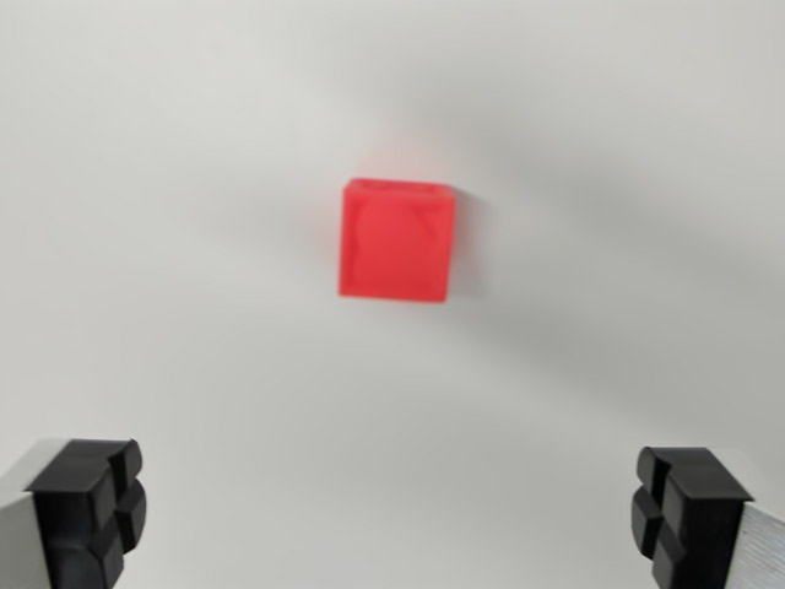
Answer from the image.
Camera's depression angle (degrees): 74°
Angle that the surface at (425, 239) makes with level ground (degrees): 2°
